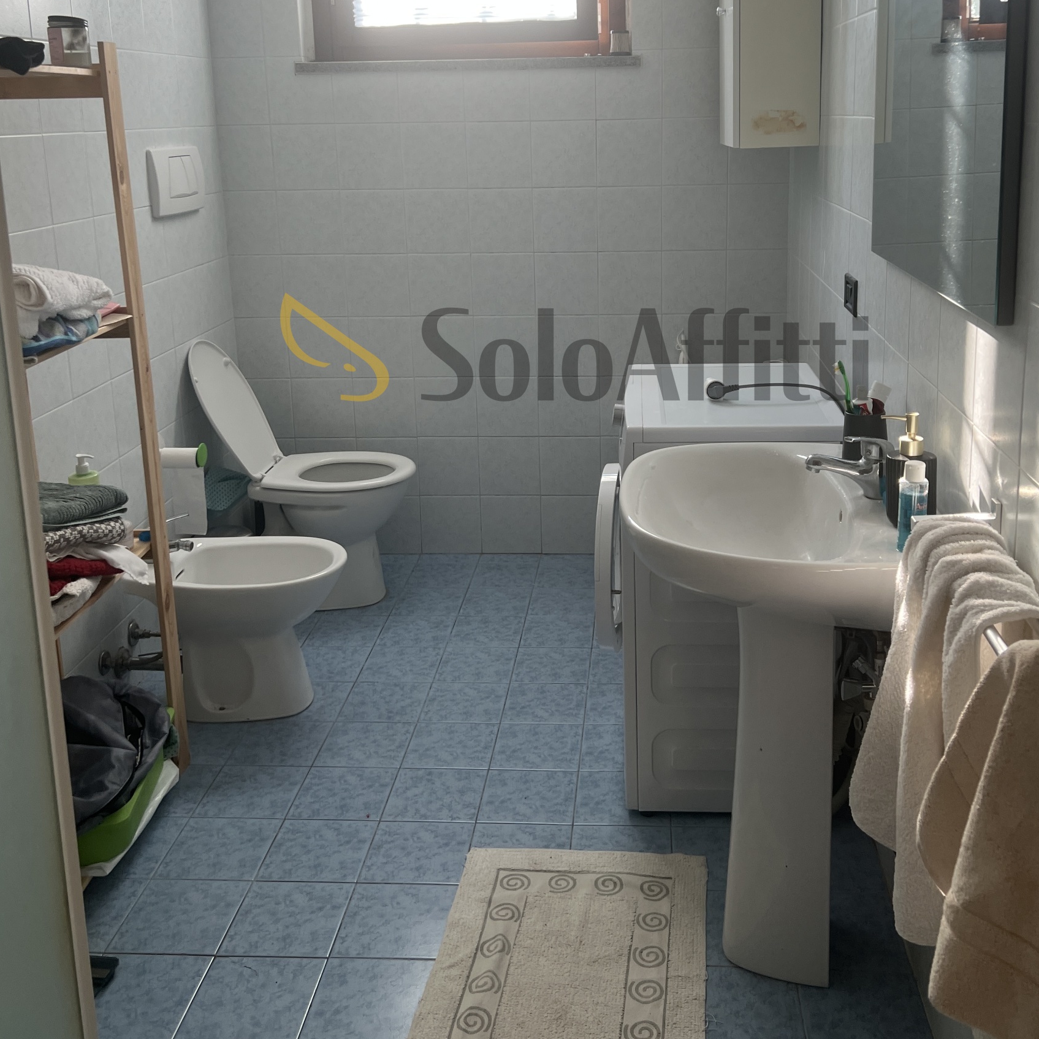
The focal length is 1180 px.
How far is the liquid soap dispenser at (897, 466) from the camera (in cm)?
171.2
